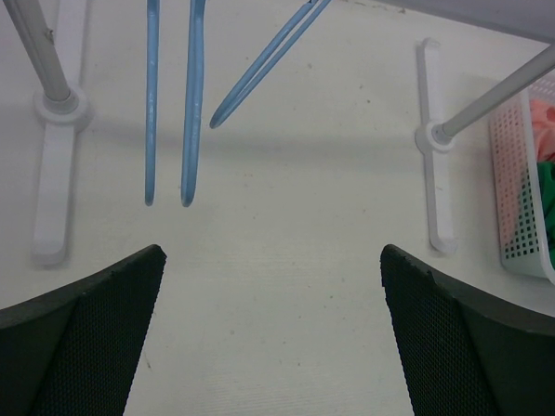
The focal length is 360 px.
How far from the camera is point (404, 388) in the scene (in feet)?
1.529

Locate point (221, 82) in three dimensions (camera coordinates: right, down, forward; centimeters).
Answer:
(-7.9, -17.8, 51.5)

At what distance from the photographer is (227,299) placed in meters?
0.439

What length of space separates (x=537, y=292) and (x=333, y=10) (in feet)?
1.879

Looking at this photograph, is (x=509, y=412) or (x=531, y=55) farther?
(x=531, y=55)

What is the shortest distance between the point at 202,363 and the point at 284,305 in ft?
0.389

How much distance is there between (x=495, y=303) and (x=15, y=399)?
10.9 centimetres

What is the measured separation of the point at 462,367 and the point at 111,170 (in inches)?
17.48

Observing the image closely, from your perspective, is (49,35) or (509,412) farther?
(49,35)

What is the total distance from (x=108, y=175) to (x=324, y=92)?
0.331 meters

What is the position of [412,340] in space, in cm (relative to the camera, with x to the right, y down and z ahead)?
(4.4, 4.3, 11.5)

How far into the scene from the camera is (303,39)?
57.3 centimetres

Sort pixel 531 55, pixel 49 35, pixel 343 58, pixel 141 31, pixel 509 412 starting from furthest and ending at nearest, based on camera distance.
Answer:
1. pixel 531 55
2. pixel 343 58
3. pixel 141 31
4. pixel 49 35
5. pixel 509 412

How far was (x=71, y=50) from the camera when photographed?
0.451 m

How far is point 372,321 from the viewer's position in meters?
0.479

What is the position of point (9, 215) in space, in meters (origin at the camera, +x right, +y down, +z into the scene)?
(-0.295, 0.009, 0.404)

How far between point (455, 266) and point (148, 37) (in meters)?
0.550

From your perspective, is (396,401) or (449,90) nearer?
(396,401)

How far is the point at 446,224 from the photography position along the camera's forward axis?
1.732 ft

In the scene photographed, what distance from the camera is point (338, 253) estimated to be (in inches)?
19.39

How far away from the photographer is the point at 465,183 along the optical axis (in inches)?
22.94

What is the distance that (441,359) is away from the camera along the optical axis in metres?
0.096

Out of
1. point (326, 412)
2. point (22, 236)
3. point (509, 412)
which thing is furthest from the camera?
point (326, 412)
